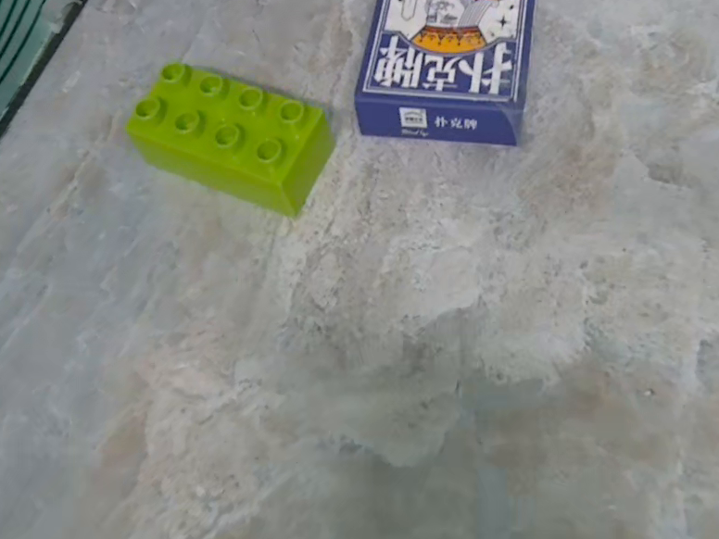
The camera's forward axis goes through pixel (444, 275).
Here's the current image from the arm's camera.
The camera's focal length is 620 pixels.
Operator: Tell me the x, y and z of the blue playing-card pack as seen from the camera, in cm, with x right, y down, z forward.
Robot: (0.5, -9.5, 23.7)
